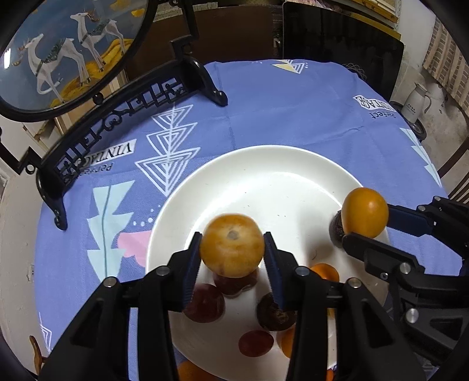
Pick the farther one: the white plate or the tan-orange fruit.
The white plate.

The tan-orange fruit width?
About 3.8 cm.

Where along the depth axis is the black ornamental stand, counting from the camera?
About 24.9 cm.

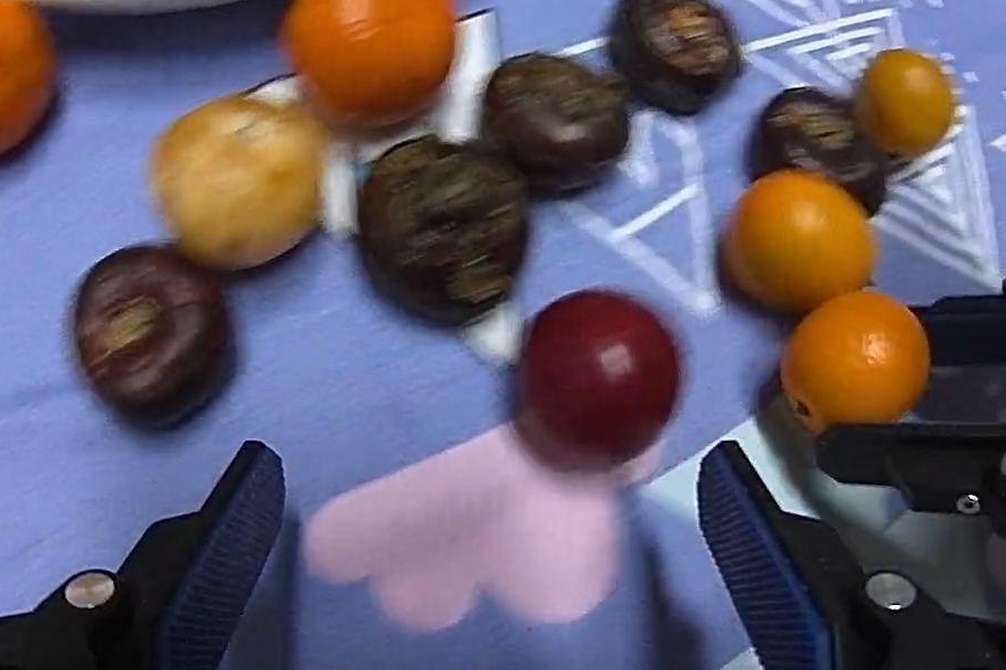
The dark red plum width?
About 3.4 cm.

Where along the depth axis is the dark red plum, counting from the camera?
About 13.0 cm.

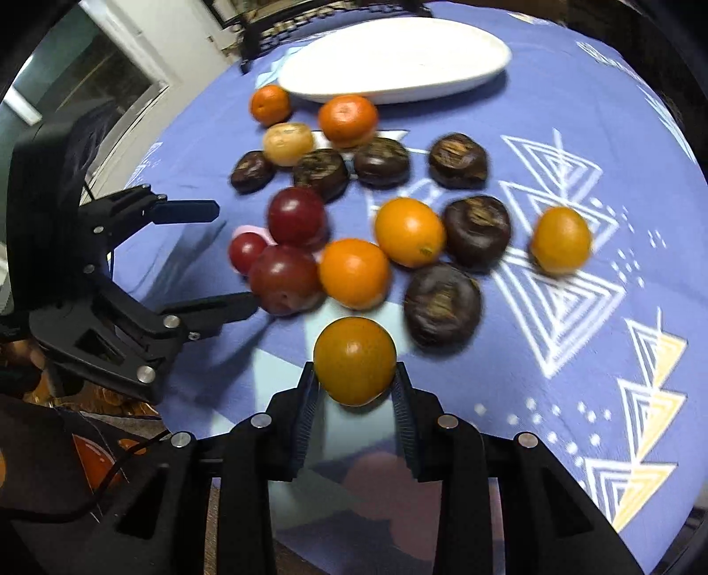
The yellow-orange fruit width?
About 3.5 cm.

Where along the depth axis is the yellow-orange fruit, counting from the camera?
About 10.2 cm.

